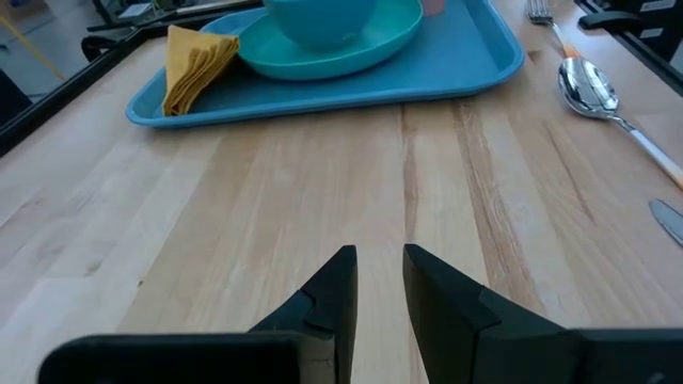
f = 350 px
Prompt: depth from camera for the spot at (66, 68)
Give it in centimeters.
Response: 310.8 centimeters

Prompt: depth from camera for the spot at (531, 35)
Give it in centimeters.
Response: 41.3 centimeters

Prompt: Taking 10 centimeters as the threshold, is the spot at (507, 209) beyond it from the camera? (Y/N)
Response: Y

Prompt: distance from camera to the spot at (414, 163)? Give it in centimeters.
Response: 28.9 centimeters

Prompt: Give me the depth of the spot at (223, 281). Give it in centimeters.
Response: 23.8 centimeters

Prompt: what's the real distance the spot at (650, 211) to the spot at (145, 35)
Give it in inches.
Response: 31.6 inches

